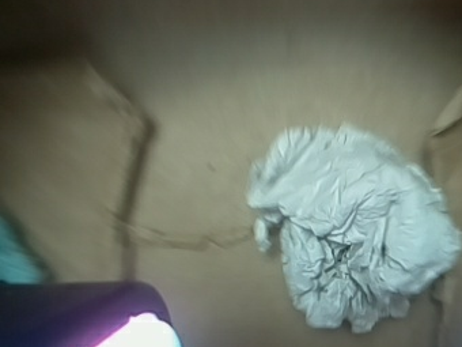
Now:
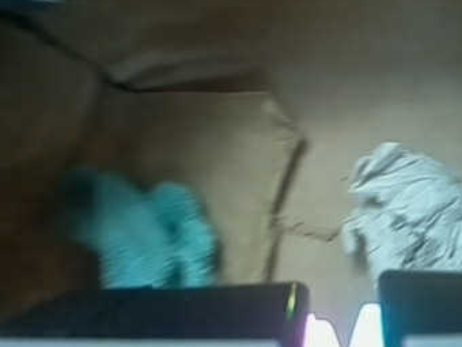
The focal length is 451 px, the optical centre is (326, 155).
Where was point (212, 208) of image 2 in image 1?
[29, 226]
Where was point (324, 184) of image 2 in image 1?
[185, 178]
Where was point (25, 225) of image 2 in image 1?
out of view
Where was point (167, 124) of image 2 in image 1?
out of view
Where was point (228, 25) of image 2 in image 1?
out of view
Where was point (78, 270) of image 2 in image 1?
out of view
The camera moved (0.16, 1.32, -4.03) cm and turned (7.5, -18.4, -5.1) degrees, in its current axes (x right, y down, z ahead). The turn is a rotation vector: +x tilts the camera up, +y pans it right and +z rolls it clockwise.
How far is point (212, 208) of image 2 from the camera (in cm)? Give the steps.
In image 1: (29, 226)
Lens distortion: too large to triangulate
Estimated depth ≈ 19.8 cm
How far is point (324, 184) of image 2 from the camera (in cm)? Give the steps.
In image 1: (185, 178)
Lens distortion: small
Without the rotation = (185, 178) rotated by (-7.5, 18.4, 5.1) degrees = (329, 230)
Shift in y = 230 - 184 = 46 px
Pixels from centre = 230 - 155 = 75 px
Depth = (focal length × move down - pixels from centre × move ahead) / shift = (451 × 1.32 - 75 × (-4.03)) / 46 = (595.32 - (-302.25)) / 46 = 897.57 / 46 = 19.5 cm
